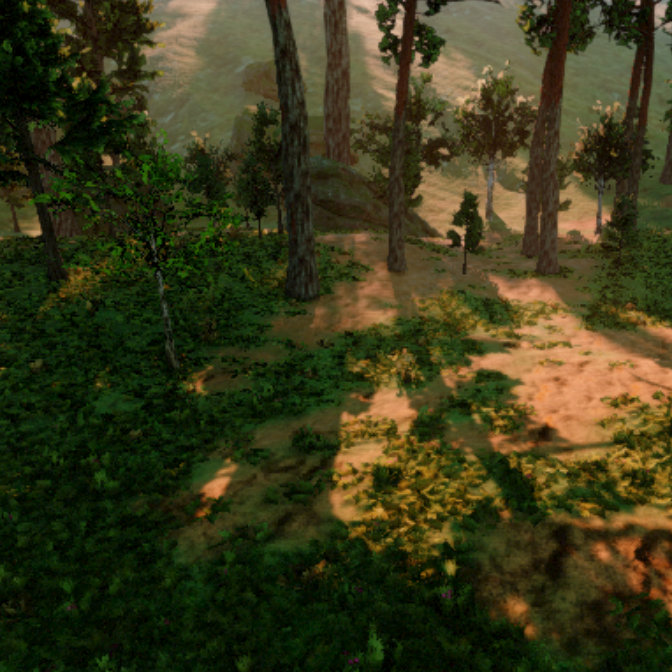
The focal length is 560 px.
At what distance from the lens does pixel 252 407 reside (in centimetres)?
1391

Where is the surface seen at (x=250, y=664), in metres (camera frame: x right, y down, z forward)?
(-0.88, 3.46, 5.77)

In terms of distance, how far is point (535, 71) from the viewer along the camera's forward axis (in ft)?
219

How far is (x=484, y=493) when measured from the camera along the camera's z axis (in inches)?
340

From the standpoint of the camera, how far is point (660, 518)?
7496 mm

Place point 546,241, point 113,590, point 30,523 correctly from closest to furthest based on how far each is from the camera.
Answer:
point 113,590 < point 30,523 < point 546,241

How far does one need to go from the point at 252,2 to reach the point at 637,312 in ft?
252

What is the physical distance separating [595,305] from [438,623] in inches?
806

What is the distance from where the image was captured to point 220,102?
58024 millimetres

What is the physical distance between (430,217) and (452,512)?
36.5 metres

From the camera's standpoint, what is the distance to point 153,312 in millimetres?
18684

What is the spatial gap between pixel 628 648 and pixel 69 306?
58.1ft

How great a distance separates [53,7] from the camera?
35742mm

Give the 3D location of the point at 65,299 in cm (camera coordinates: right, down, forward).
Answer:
(-812, -96, 1902)

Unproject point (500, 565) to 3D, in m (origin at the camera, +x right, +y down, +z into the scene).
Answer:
(2.21, 3.09, 7.04)

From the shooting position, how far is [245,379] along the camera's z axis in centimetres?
1532

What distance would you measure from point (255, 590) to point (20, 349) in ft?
38.6

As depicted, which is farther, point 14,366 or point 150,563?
point 14,366

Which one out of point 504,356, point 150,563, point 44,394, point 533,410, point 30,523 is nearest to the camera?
point 150,563

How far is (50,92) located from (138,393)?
8750 mm

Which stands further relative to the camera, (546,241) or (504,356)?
(546,241)

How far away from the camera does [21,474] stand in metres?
11.6

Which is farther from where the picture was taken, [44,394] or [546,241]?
[546,241]
